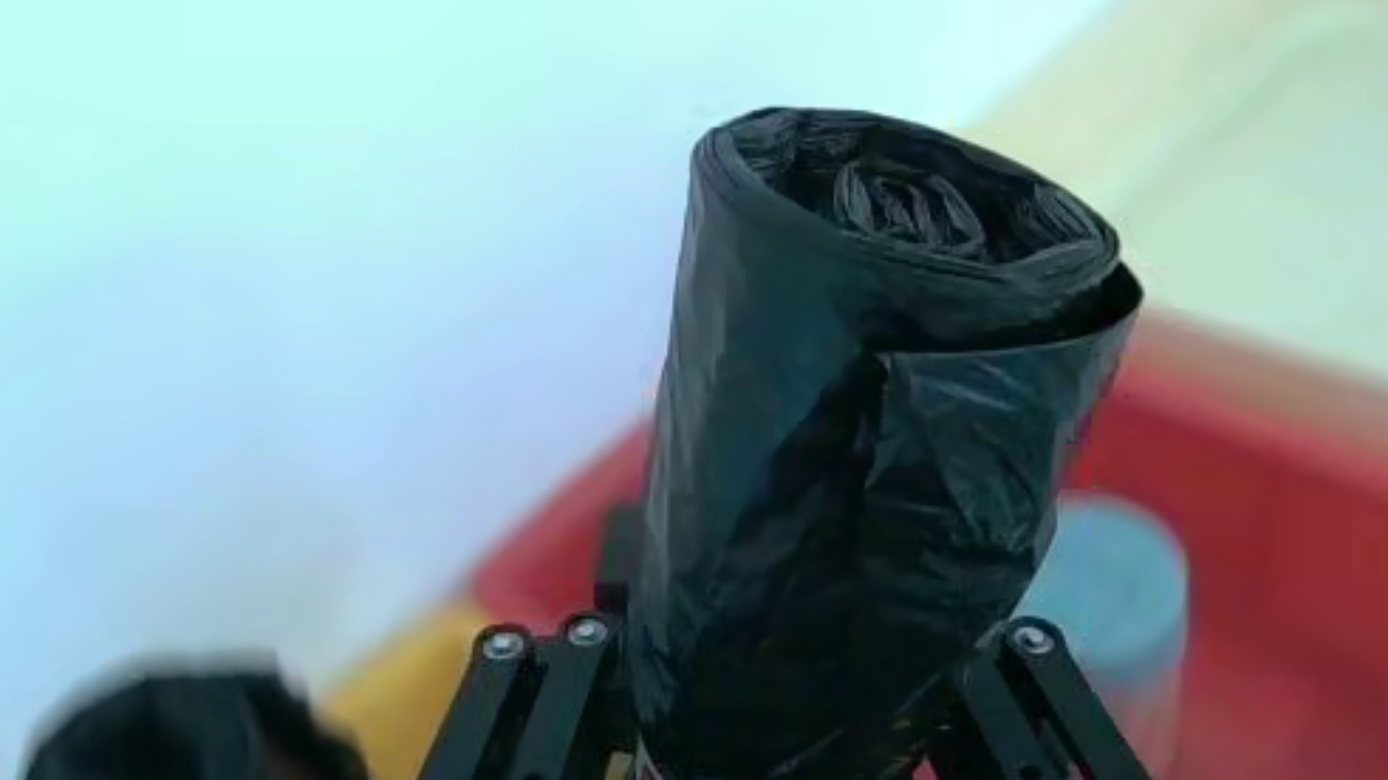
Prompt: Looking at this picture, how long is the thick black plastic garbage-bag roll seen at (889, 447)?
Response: Approximately 7.3 cm.

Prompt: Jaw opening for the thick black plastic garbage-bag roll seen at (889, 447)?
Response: 4.1 cm

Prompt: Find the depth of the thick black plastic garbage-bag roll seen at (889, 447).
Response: Its depth is about 10.3 cm.

